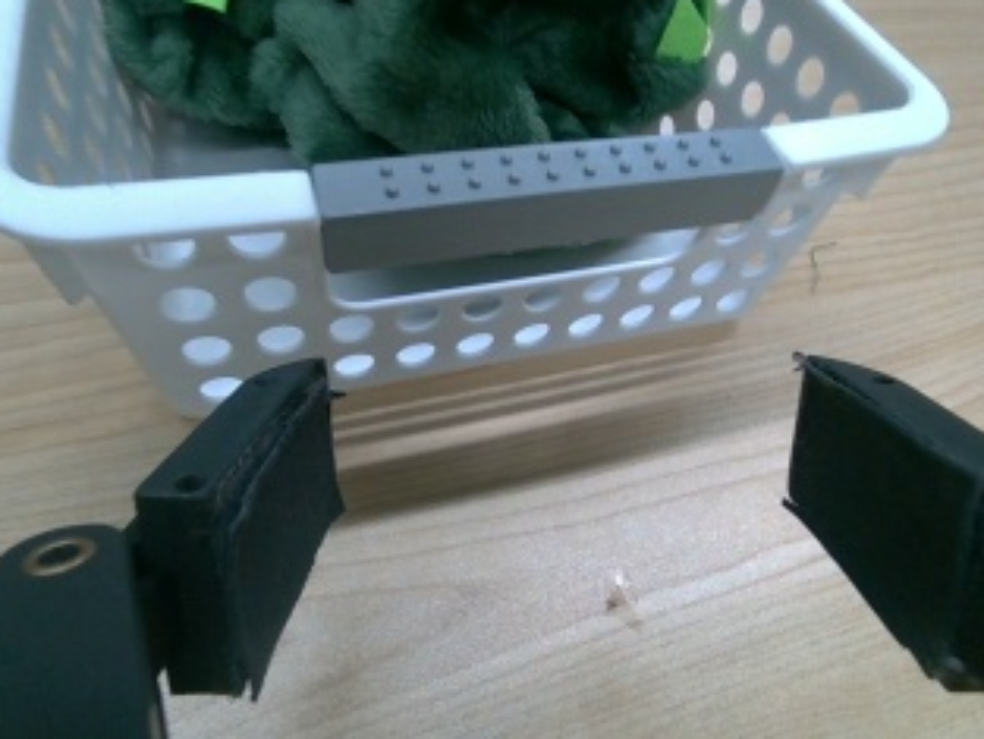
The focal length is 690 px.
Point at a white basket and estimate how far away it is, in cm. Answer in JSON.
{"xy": [161, 215], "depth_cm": 9.4}
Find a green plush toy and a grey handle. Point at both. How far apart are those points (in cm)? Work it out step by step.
Green plush toy: at (366, 70), depth ~ 13.3 cm
Grey handle: at (451, 205), depth ~ 10.3 cm
Gap across the image ~ 3.8 cm
Depth gap = 13.3 - 10.3 = 3.0 cm
Straight-line distance = sqrt(gap across the image**2 + depth gap**2) = sqrt(3.8**2 + 3.0**2) = 4.8 cm
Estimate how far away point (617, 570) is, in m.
0.151
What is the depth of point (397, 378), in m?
0.164
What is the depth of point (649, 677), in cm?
13.9
